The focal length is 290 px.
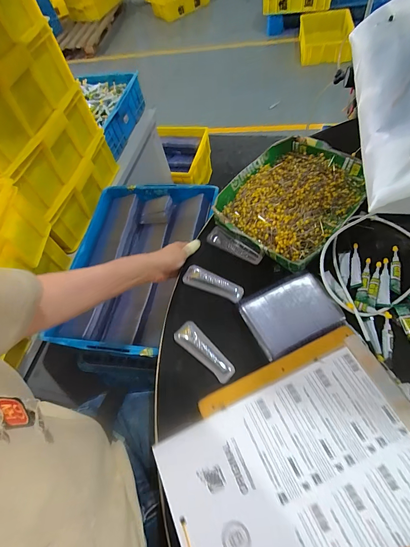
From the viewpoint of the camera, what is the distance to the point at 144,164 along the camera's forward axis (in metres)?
1.205

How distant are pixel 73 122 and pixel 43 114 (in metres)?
0.072

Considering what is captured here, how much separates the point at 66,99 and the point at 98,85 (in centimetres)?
46.5

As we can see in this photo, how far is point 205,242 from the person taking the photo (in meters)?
0.531

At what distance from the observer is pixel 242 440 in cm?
34.2

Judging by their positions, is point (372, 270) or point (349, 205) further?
point (349, 205)

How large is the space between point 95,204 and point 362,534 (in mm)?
911

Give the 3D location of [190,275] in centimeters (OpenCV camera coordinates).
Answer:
(-2.5, 0.4, 50.3)

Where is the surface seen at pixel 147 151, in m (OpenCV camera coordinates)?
(-0.237, -0.502, 1.205)

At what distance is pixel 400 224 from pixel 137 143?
0.976 m

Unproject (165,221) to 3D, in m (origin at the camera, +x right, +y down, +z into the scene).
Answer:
(-0.118, -0.154, 0.869)

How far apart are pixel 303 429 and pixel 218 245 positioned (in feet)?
1.021

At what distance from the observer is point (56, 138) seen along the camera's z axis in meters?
0.714

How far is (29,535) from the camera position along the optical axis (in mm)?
169

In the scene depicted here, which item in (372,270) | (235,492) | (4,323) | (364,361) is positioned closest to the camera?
(4,323)

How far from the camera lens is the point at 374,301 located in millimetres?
441

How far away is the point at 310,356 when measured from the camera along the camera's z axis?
15.05 inches

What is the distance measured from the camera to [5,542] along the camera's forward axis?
0.159 meters

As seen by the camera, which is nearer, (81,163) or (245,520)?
(245,520)

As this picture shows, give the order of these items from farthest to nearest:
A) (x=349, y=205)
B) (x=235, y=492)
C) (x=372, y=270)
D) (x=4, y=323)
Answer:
(x=349, y=205), (x=372, y=270), (x=235, y=492), (x=4, y=323)

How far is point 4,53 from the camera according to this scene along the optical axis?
0.604m

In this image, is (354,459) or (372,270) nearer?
(354,459)

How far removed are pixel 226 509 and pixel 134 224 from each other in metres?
0.744
